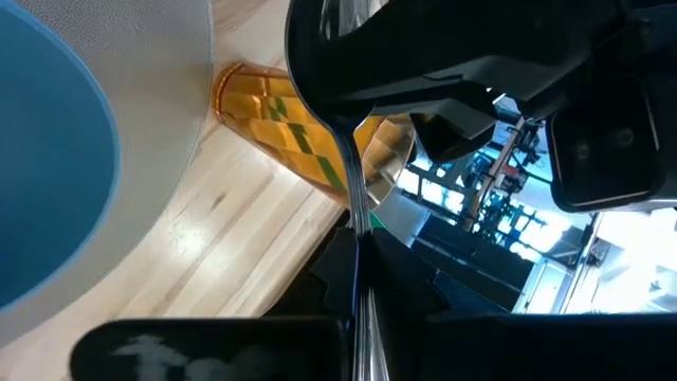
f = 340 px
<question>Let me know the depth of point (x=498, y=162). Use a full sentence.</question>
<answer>In camera coordinates, point (x=498, y=162) has a depth of 3413 millimeters.</answer>
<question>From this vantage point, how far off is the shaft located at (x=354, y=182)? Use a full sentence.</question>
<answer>The shaft located at (x=354, y=182) appears at a camera distance of 108 millimeters.</answer>
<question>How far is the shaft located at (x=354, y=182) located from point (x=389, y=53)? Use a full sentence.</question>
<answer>A straight line from the shaft located at (x=354, y=182) to point (x=389, y=53) would be 44 millimeters long.</answer>
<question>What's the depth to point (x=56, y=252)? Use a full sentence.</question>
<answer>Point (x=56, y=252) lies at roughly 172 millimeters from the camera.</answer>
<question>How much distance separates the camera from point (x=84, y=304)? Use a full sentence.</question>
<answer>The depth at point (x=84, y=304) is 274 millimeters.</answer>
